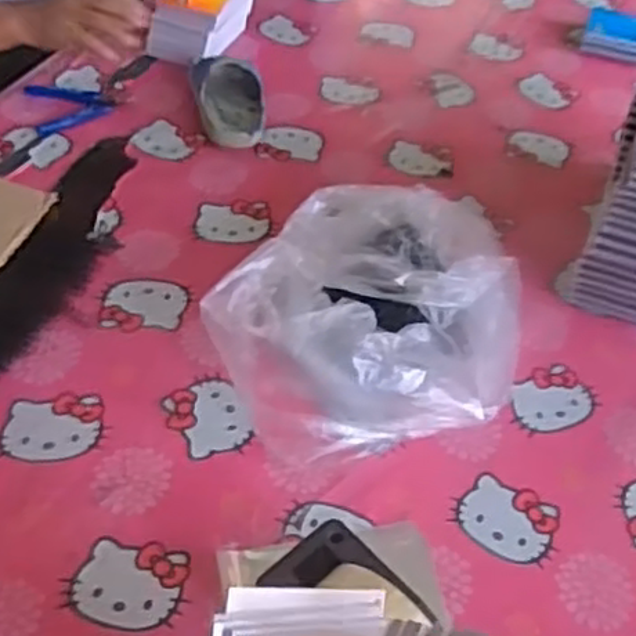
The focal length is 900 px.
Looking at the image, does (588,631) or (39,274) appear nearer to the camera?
(588,631)

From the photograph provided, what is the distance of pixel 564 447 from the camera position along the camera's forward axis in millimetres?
799

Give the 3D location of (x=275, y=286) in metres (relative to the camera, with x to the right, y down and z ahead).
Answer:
(-0.039, -0.028, 0.836)

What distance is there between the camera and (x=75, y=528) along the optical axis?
0.698m

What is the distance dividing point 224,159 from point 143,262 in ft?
0.684

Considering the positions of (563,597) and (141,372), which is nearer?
(563,597)

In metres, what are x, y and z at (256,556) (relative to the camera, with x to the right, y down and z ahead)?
(-0.048, 0.186, 0.690)

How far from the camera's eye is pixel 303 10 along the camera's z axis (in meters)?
1.415

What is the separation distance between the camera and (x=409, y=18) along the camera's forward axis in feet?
4.648

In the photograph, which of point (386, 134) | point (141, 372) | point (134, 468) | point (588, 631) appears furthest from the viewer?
point (386, 134)

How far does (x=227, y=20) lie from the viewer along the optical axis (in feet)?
3.998

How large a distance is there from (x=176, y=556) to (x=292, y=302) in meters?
0.262

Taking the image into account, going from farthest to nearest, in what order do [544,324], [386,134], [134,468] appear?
[386,134] > [544,324] > [134,468]

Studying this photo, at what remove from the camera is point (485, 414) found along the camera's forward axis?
73.1 centimetres

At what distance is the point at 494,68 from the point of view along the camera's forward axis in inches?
51.12

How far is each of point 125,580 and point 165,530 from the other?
51 mm

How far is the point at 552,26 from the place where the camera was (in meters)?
1.409

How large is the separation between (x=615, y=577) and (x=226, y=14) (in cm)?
86.5

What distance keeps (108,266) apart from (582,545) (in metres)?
0.531

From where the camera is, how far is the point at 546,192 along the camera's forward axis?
1.075 meters

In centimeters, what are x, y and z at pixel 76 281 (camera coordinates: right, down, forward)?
(-23.8, -3.5, 89.9)

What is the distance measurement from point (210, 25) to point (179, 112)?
0.518ft

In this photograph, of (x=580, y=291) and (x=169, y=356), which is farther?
(x=580, y=291)
